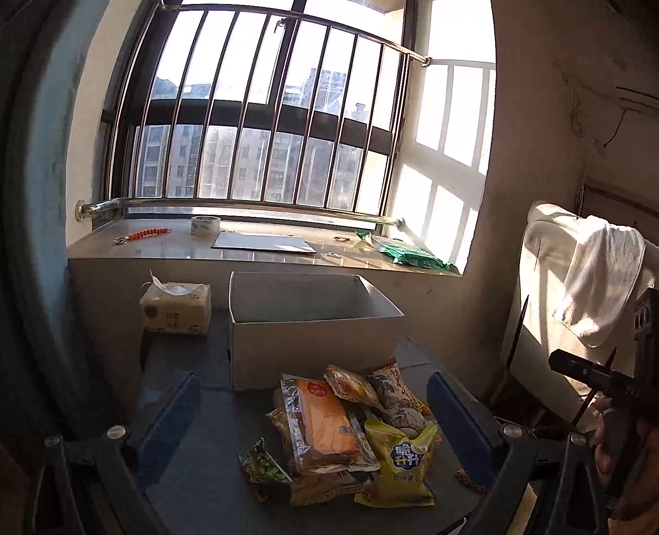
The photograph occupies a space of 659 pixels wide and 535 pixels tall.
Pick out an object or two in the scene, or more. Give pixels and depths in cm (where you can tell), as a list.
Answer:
- orange pack (326, 421): 25.7 cm
- flat board (263, 243): 75.5 cm
- tissue pack (174, 310): 43.7 cm
- white towel (597, 288)
- yellow-green bag (399, 468): 22.3 cm
- green bag (410, 252): 87.4 cm

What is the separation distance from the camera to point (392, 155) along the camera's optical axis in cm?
116.9

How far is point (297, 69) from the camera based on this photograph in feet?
2.895

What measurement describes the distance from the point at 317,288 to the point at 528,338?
2.362 feet

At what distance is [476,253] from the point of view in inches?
33.26

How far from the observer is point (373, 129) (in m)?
1.099

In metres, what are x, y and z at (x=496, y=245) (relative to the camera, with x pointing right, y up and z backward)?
(0.612, 0.094, -0.867)

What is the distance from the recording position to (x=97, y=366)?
0.512 metres

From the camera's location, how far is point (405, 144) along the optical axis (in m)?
1.171

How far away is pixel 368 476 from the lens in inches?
9.13

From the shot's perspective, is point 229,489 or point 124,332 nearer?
point 229,489

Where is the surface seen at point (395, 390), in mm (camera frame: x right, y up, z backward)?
(95, -170, -348)

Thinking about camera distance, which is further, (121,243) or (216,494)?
(121,243)

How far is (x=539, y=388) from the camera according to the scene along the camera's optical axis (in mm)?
665

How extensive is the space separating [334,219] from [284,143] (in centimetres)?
43.6

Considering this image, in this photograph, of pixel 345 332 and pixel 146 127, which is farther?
pixel 146 127

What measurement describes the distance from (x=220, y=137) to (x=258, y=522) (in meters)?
1.077

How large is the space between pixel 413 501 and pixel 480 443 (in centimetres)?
26.6
